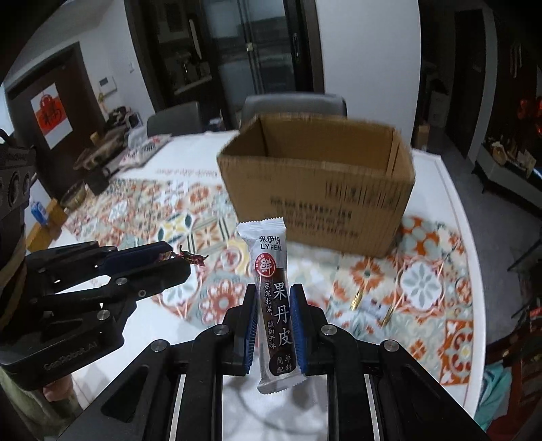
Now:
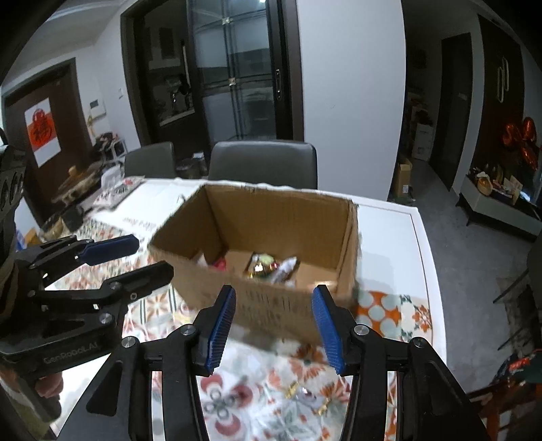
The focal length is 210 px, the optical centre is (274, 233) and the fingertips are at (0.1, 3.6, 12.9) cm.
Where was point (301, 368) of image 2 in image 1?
[362, 280]
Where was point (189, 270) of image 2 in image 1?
[265, 168]
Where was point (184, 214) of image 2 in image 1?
[239, 142]
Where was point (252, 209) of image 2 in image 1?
[305, 136]
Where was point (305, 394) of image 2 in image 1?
[371, 302]
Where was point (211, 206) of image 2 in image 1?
[264, 134]
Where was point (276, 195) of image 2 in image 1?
[330, 121]
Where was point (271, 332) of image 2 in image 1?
[330, 246]
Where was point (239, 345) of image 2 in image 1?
[300, 261]
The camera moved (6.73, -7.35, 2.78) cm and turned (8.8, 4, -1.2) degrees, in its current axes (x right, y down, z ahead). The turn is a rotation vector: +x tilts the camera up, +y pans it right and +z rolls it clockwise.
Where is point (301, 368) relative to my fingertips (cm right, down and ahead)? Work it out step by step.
Same point in image 1: (362, 280)
Lens distortion: too large to triangulate
Estimated depth ≈ 23.9 cm
Right of the camera ≈ 3.7 cm
Down from the camera ≈ 18.3 cm
Offset = (right, down, depth) − fingertips = (3.7, 18.3, 23.9) − (0.1, 3.6, 12.9) = (3.6, 14.7, 11.0) cm
Would closing now pinch that exact spot? no
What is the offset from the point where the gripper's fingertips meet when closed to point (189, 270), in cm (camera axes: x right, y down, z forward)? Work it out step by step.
Same point in image 1: (265, 168)
Lens distortion: small
Without the rotation = (265, 168) rotated by (-8.8, -4, 1.2) degrees = (252, 201)
Parallax in y = 201 − 270 = -69 px
Pixels from centre = 201 − 233 = -32 px
Depth = (focal length × move down − pixels from centre × move ahead) ÷ parallax = (210 × (-7.35) − (-32) × 2.78) ÷ (-69) = (-1543.5 − (-88.96)) ÷ (-69) = -1454.54 ÷ (-69) = 21.1 cm
Right of the camera ≈ -9.2 cm
Down from the camera ≈ 4.0 cm
Offset = (right, down, depth) − fingertips = (-9.2, 4.0, 21.1) − (0.1, 3.6, 12.9) = (-9.3, 0.4, 8.2) cm
Would closing now pinch that exact spot? no
